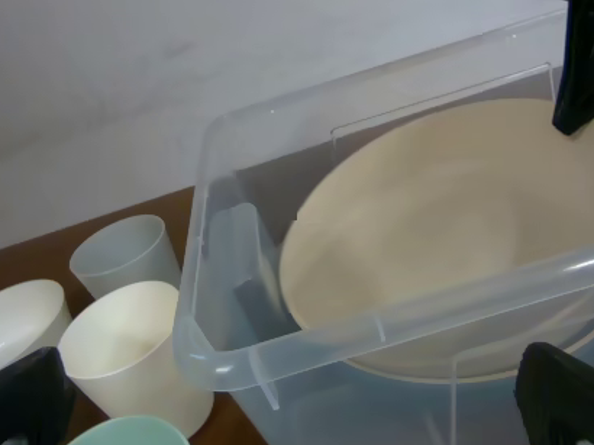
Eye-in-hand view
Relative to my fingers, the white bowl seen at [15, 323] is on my left.
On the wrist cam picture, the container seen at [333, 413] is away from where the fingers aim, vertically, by 81 mm down.
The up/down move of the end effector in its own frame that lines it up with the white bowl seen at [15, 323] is 210 mm down.
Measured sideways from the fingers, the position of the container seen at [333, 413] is 14 mm right.
